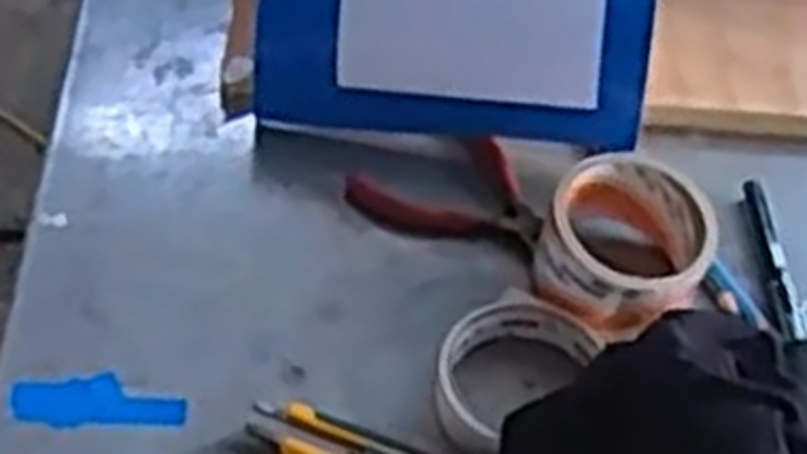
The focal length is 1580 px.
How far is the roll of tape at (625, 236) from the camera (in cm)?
82.9
